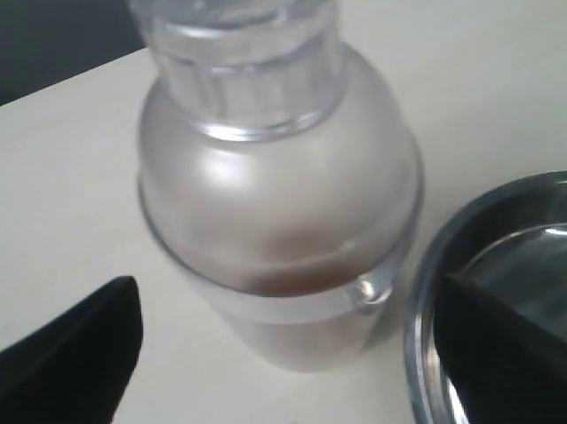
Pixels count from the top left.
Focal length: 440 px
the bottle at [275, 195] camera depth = 314 mm
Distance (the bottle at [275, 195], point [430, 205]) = 108 mm
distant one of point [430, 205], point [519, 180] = point [430, 205]
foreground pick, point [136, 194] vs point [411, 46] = point [136, 194]
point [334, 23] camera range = 401 mm
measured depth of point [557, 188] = 256 mm
